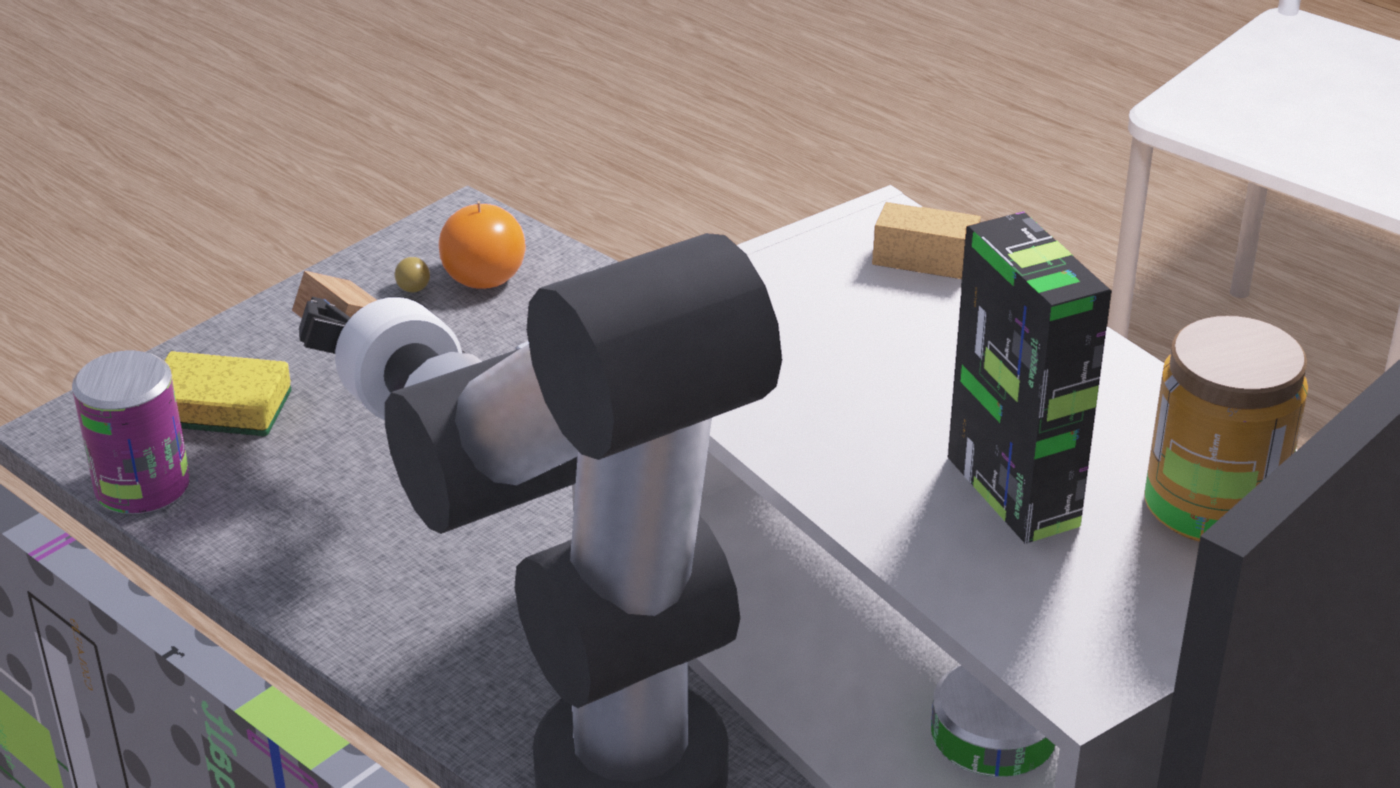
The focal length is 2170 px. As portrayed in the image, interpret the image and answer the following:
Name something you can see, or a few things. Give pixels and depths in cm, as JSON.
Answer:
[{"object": "can", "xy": [131, 432], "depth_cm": 164.0}, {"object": "box", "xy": [921, 239], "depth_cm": 154.1}]

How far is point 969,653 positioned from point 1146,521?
167 mm

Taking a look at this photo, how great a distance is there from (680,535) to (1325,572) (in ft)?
1.413

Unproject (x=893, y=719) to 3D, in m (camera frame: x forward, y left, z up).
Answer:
(1.487, -0.132, -0.223)

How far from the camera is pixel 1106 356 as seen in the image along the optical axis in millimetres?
1473

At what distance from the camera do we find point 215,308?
3209 mm

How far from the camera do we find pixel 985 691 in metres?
1.459

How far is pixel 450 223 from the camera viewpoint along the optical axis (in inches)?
75.46

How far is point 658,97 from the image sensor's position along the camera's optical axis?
3729mm

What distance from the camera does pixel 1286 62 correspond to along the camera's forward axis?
2843 mm

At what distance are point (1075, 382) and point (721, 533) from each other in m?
0.456

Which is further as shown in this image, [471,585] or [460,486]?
[471,585]

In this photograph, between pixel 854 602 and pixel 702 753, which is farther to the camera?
pixel 854 602

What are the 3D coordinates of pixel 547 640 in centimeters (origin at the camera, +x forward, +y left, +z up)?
(136.0, 9.5, -15.4)

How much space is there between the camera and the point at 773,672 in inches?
60.03

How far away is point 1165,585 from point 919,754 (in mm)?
253

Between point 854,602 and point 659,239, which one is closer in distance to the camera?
point 854,602

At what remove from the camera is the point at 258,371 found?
1793mm
